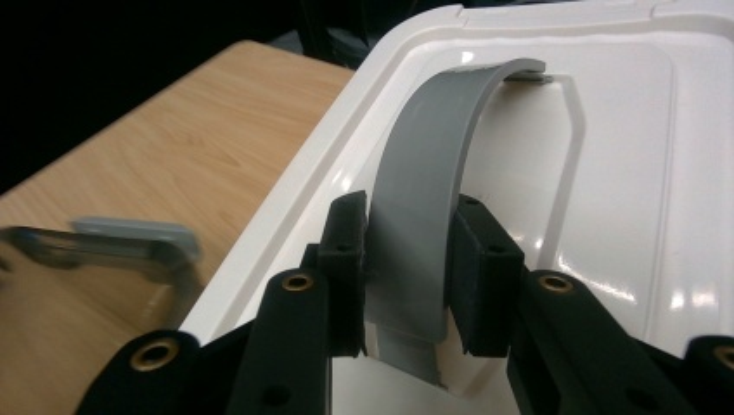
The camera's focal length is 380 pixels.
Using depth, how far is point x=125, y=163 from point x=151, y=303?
~215 millimetres
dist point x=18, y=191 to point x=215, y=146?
~245 millimetres
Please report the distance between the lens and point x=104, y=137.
~487 millimetres
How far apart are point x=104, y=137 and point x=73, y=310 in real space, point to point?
~262 millimetres
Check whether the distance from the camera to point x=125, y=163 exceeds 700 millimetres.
No
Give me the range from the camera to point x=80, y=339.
~301 millimetres
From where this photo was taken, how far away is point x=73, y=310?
~320 millimetres
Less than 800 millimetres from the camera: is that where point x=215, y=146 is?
Yes
